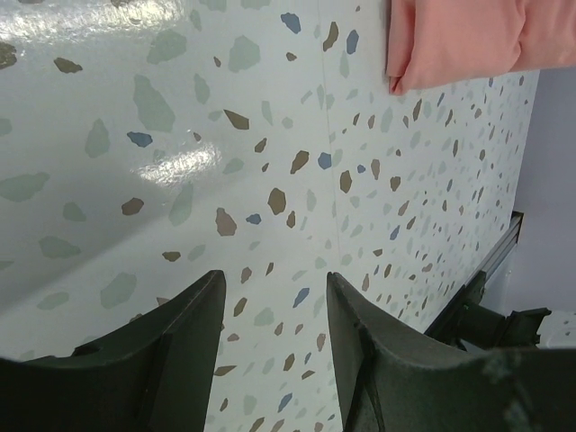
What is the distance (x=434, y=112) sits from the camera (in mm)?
345

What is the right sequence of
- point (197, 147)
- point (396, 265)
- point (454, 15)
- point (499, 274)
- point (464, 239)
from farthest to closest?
point (499, 274), point (464, 239), point (396, 265), point (454, 15), point (197, 147)

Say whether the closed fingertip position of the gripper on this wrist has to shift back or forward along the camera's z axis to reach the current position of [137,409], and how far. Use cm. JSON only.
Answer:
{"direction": "back", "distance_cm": 8.6}

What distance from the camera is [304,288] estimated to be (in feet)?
0.911

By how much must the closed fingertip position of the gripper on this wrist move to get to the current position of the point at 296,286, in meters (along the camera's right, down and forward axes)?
(0.010, 0.027, 0.121)

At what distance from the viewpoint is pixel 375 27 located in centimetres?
24.8

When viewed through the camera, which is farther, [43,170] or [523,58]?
[523,58]

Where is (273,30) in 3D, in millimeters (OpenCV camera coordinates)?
(-11, -103, 190)

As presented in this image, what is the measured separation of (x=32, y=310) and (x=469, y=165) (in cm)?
46.7

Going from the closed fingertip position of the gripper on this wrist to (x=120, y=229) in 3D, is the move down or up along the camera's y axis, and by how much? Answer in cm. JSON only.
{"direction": "up", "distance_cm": 2.0}

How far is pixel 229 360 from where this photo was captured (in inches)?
9.47

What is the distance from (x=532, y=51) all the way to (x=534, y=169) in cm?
47.2

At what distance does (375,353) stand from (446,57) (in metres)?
0.263

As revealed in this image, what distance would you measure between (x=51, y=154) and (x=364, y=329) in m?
0.134

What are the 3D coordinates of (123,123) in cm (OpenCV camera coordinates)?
(-7.4, -4.1, 15.1)

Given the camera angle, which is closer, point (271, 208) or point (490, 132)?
point (271, 208)

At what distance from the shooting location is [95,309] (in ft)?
0.543

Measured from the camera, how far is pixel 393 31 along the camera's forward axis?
25.4 centimetres

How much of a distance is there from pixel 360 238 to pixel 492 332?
0.358 m

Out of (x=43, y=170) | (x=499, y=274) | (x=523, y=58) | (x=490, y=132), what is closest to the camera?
(x=43, y=170)

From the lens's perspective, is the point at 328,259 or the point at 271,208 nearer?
the point at 271,208

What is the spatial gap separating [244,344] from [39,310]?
133 mm

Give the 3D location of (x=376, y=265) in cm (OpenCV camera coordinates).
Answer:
(8.3, 4.6, 35.1)

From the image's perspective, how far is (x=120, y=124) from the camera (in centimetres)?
15.0

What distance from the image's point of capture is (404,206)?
0.357 metres

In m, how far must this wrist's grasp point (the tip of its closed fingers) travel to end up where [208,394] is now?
0.051

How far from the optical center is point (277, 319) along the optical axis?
265 millimetres
